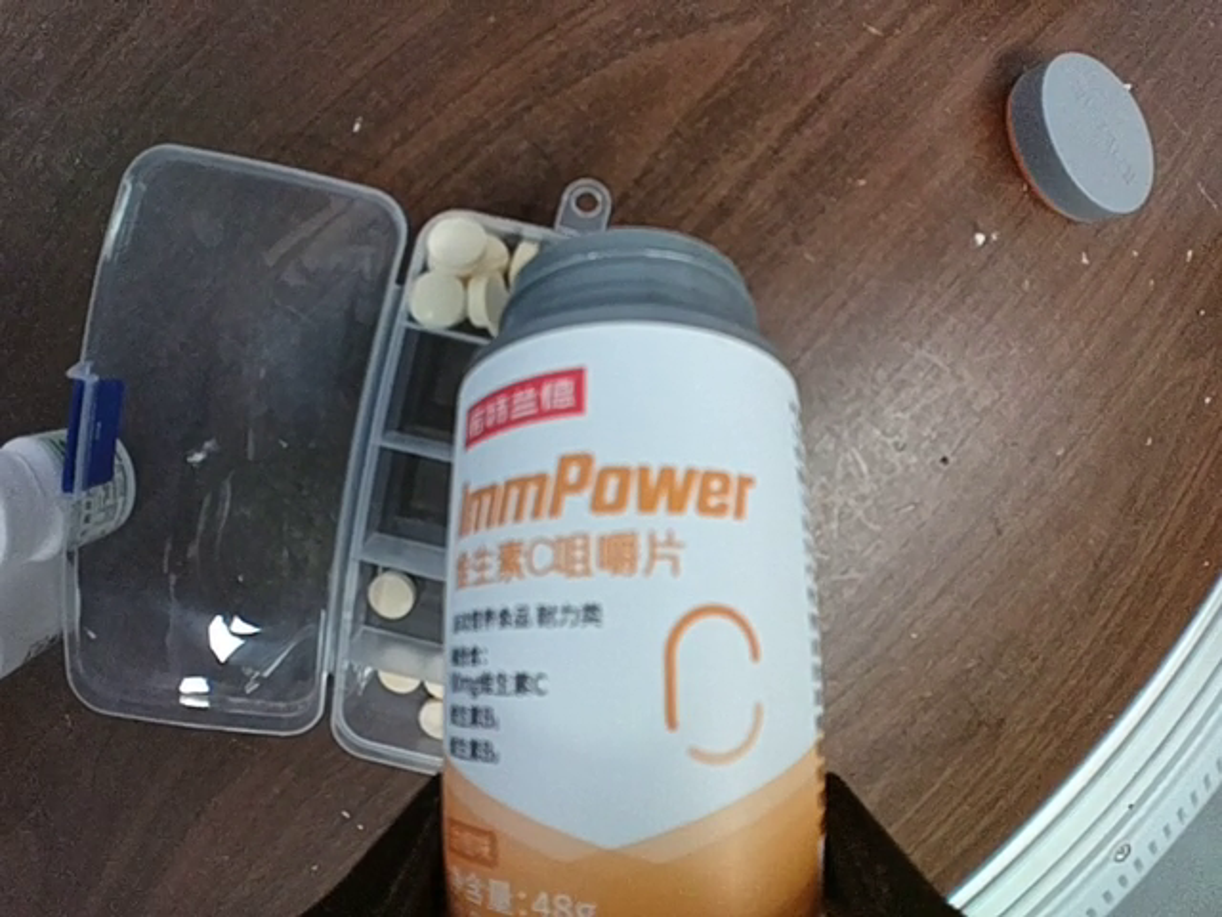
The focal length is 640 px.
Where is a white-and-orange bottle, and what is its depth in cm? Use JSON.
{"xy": [634, 765], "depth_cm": 6.0}
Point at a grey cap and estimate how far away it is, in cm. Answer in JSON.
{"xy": [1079, 134], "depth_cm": 13.5}
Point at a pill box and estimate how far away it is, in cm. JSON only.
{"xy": [277, 396], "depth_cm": 13.9}
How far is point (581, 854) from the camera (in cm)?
5.8
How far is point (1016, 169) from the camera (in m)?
0.152
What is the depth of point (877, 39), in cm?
14.2
